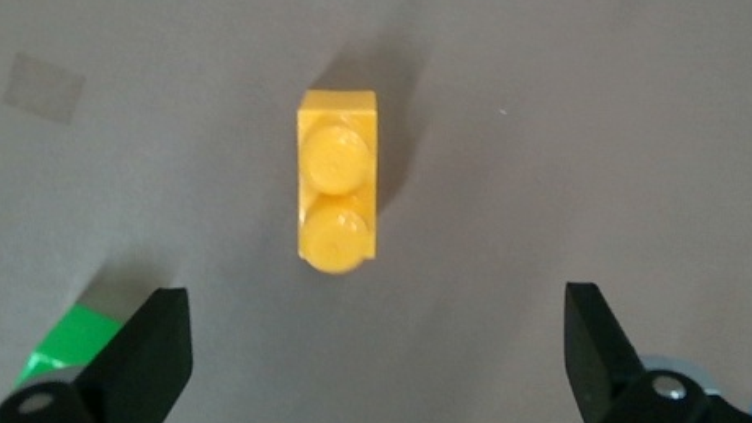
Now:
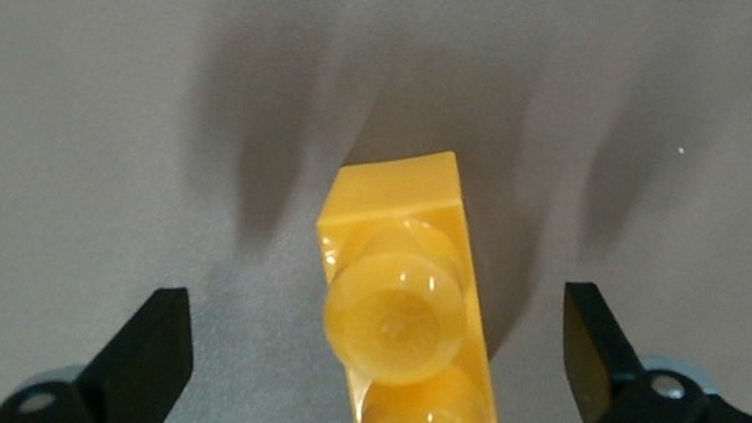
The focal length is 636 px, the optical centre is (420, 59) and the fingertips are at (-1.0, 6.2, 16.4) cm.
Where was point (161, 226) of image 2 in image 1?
[192, 110]
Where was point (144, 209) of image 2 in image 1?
[183, 99]
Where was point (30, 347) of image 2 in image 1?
[98, 175]
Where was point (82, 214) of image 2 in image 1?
[143, 96]
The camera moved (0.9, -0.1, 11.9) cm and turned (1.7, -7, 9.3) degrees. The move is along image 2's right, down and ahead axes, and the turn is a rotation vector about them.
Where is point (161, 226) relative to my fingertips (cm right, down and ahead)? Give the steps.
Same point in image 1: (192, 110)
Lens distortion: small
Without the rotation = (192, 110) rotated by (-1.7, 7, -9.3) degrees = (288, 156)
Disparity in x = 288 − 161 = 127 px
Pixels from centre = 288 − 420 = -132 px
Depth = (focal length × move right − pixels from centre × move ahead) ÷ disparity = (636 × 0.9 − (-132) × 11.9) ÷ 127 = (572.4 − (-1570.8)) ÷ 127 = 2143.2 ÷ 127 = 16.9 cm
Right of the camera = (x − centre x) × depth ÷ focal length = (161 − 420) × 16.9 ÷ 636 = -6.9 cm
Down from the camera = (y − centre y) × depth ÷ focal length = (226 − 59) × 16.9 ÷ 636 = 4.4 cm
Offset = (right, down, depth) − fingertips = (-6.9, 4.4, 16.9) − (-1.0, 6.2, 16.4) = (-5.9, -1.8, 0.5) cm
Between the fingers? no
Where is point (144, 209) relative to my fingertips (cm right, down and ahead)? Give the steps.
Same point in image 1: (183, 99)
Lens distortion: small
Without the rotation = (183, 99) rotated by (-1.7, 7, -9.3) degrees = (278, 147)
Disparity in x = 278 − 144 = 134 px
Pixels from centre = 278 − 420 = -142 px
Depth = (focal length × move right − pixels from centre × move ahead) ÷ disparity = (636 × 0.9 − (-142) × 11.9) ÷ 134 = (572.4 − (-1689.8)) ÷ 134 = 2262.2 ÷ 134 = 16.9 cm
Right of the camera = (x − centre x) × depth ÷ focal length = (144 − 420) × 16.9 ÷ 636 = -7.3 cm
Down from the camera = (y − centre y) × depth ÷ focal length = (209 − 59) × 16.9 ÷ 636 = 4.0 cm
Offset = (right, down, depth) − fingertips = (-7.3, 4.0, 16.9) − (-1.0, 6.2, 16.4) = (-6.3, -2.2, 0.5) cm
Between the fingers? no
